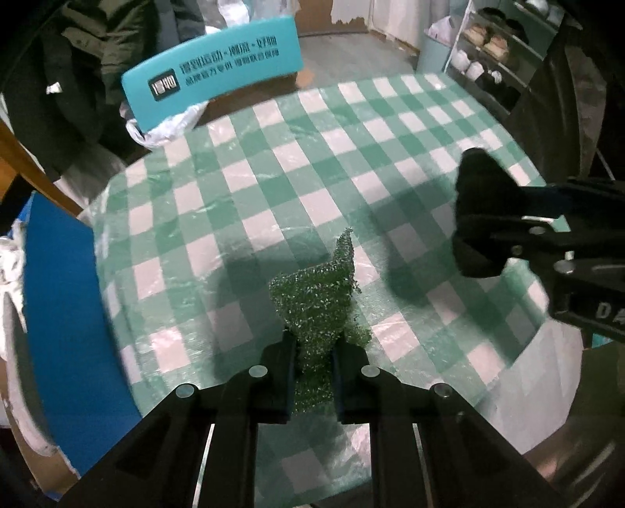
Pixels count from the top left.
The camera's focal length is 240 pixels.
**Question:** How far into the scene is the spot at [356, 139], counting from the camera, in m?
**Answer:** Its depth is about 0.253 m.

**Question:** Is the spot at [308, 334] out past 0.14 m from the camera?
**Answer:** no

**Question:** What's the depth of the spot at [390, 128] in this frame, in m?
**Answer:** 0.261 m.

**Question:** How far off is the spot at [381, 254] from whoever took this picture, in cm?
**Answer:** I'd estimate 21.4 cm.

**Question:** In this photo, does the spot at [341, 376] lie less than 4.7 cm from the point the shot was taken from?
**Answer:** no

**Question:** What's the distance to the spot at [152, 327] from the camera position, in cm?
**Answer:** It's 17.2 cm away.

